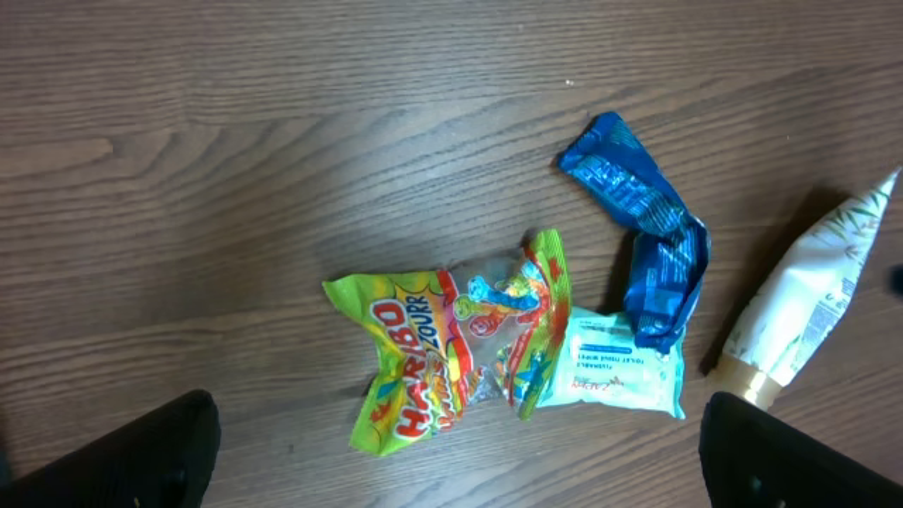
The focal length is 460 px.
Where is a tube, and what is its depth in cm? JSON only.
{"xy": [792, 315], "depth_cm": 34.4}
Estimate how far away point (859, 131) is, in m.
0.397
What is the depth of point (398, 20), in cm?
31.2
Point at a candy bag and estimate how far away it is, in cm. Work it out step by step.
Location: (618, 374)
Edge pixels: (612, 405), (620, 313)
Apparent span = sqrt((620 - 612)^2 + (405 - 313)^2) = 92 px
True span ≈ 7.0 cm
Distance = focal length * true span / apparent span = 460 * 7.0 / 92 = 35.0 cm
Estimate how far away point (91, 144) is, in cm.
28.5
